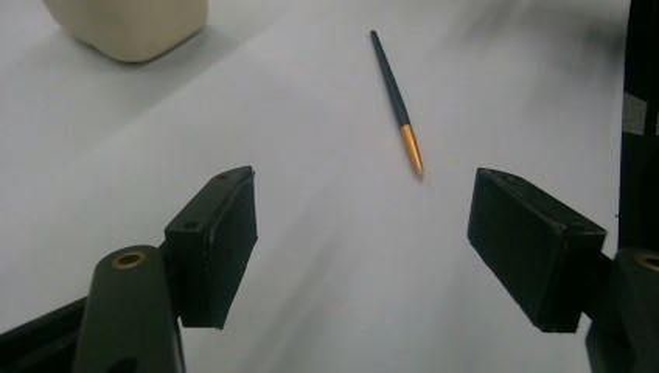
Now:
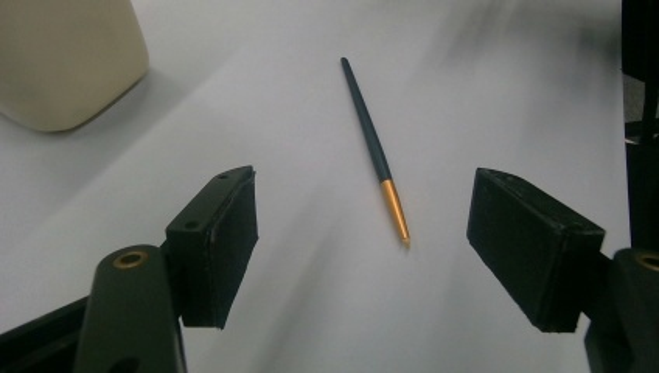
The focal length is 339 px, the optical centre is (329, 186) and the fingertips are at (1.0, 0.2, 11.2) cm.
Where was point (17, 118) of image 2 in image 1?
[101, 46]
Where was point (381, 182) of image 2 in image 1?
[401, 127]
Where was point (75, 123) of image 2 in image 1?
[146, 57]
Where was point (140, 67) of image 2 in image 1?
[200, 20]
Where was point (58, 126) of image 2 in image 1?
[133, 56]
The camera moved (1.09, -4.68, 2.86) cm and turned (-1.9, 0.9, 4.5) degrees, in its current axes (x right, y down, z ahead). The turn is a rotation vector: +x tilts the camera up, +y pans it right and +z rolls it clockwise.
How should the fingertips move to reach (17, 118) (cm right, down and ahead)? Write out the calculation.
Same point in image 1: (101, 46)
Lens distortion: small
With the camera's turn undone = (101, 46) rotated by (1.9, -0.9, -4.5) degrees = (79, 50)
Shift in y = 50 - 118 = -68 px
Pixels from centre = 50 - 186 = -136 px
Depth = (focal length * move down - pixels from centre * move ahead) / shift = (339 * (-4.68) - (-136) * 2.86) / (-68) = (-1586.52 - (-388.96)) / (-68) = -1197.56 / (-68) = 17.6 cm
Right of the camera ≈ -16.4 cm
Down from the camera ≈ -3.6 cm
From the fingertips = (right, down, depth) - fingertips = (-16.4, -3.6, 17.6) - (1.0, 0.2, 11.2) = (-17.4, -3.8, 6.4) cm
Would closing now pinch that exact spot? no
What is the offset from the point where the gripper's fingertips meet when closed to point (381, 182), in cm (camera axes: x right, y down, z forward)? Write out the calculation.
Same point in image 1: (401, 127)
Lens distortion: small
With the camera's turn undone = (401, 127) rotated by (1.9, -0.9, -4.5) degrees = (391, 110)
Shift in y = 110 - 182 = -72 px
Pixels from centre = 110 - 186 = -76 px
Depth = (focal length * move down - pixels from centre * move ahead) / shift = (339 * (-4.68) - (-76) * 2.86) / (-72) = (-1586.52 - (-217.36)) / (-72) = -1369.16 / (-72) = 19.0 cm
Right of the camera = (x - centre x) * depth / focal length = (381 - 329) * 19.0 / 339 = 2.9 cm
Down from the camera = (y - centre y) * depth / focal length = (182 - 186) * 19.0 / 339 = -0.2 cm
From the fingertips = (right, down, depth) - fingertips = (2.9, -0.2, 19.0) - (1.0, 0.2, 11.2) = (1.9, -0.4, 7.8) cm
Would closing now pinch that exact spot? no
